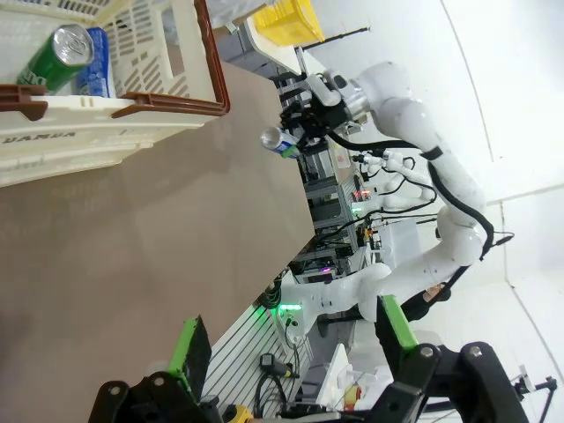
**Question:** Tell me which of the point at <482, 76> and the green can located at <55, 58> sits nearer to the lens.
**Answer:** The green can located at <55, 58>

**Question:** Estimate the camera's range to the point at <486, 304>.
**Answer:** 333 cm

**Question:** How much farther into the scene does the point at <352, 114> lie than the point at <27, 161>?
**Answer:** 45 cm

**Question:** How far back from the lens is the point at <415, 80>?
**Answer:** 371 cm

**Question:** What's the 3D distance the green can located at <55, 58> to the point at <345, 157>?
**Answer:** 279 cm

